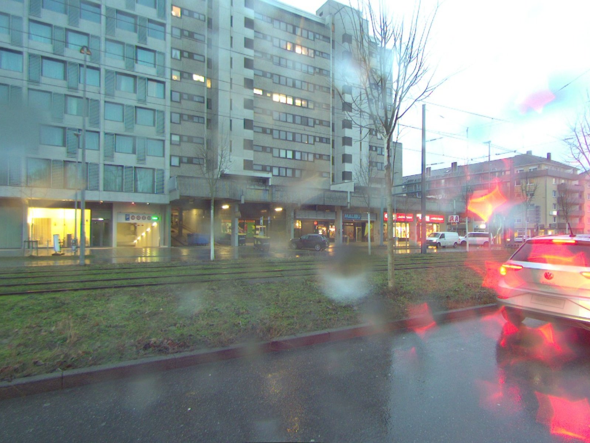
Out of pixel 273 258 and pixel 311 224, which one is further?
pixel 311 224

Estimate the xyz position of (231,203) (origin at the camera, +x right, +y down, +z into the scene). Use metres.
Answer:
(-7.12, -1.91, 40.56)

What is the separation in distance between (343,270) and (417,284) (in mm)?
3051

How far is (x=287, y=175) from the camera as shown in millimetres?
57056

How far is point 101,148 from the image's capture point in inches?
1291

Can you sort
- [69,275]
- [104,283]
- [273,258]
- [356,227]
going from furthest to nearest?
1. [356,227]
2. [273,258]
3. [69,275]
4. [104,283]

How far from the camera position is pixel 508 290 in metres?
5.49

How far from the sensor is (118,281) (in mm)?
8524

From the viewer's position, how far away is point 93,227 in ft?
112

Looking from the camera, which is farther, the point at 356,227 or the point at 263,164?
the point at 356,227

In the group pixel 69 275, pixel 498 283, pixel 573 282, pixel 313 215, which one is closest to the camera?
pixel 573 282

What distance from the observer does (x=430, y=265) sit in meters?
13.3

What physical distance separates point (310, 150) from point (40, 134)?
125 ft

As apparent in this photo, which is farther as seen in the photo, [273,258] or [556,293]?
[273,258]

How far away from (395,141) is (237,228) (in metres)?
39.9

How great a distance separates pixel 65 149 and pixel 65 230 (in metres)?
7.07

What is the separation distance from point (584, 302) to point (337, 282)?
4972 mm

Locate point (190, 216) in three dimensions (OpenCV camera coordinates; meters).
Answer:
(-15.78, -0.66, 54.48)

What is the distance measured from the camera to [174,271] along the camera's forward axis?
1077 centimetres

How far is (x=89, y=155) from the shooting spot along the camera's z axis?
32352 millimetres

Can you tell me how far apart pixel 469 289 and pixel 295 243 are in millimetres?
30351

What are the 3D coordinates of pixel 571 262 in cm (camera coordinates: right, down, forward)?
(370, 53, 496)

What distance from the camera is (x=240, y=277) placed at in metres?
9.07
